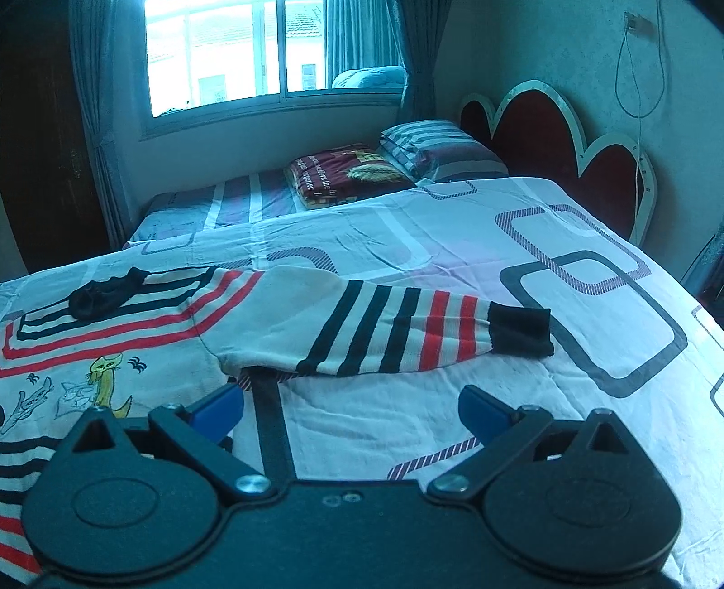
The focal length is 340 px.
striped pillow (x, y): (430,145)
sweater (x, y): (149,326)
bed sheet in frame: YES.
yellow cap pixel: Not found.
